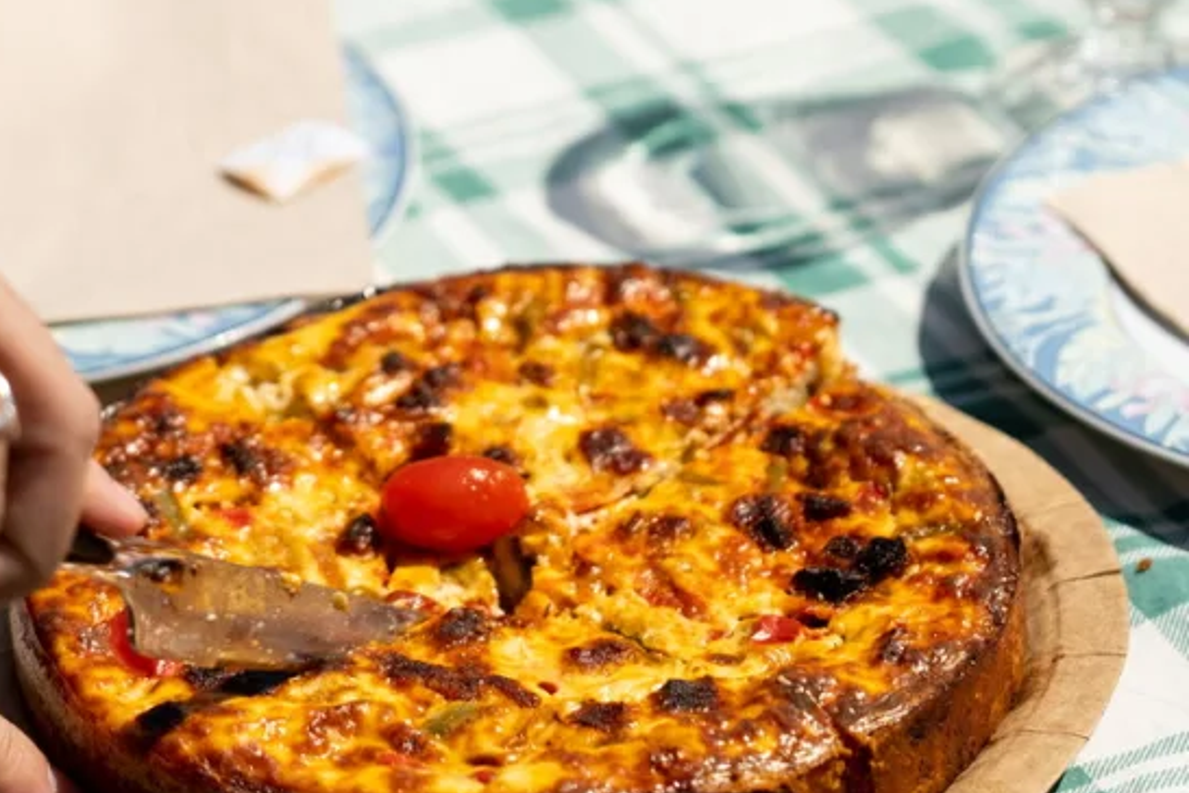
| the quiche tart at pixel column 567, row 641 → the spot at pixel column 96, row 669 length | 11cm |
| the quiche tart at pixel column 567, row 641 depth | 88cm |
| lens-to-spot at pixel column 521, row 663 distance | 88cm |
